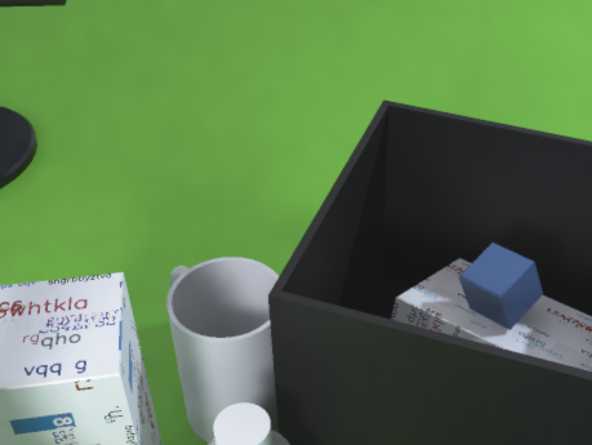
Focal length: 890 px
**Is the cube at pixel [501, 285] farther from the camera than the box at pixel [72, 427], or is it the other way around?**
cube

**Which one's nearer, the surface at [473, 99] or the surface at [252, 3]?**
surface at [473, 99]

**How much distance separates the camera from the surface at [245, 148]? (in cm) Leave out the unit.**
86.4

**Quick check: how far is the box at pixel [72, 427] from the cube at pixel [501, 285]? (in cm) Leave out the unit.**
25.7

**what is distance between the surface at [252, 3] and the surface at [476, 179]
(in cm) Leave out the unit.**
55.5

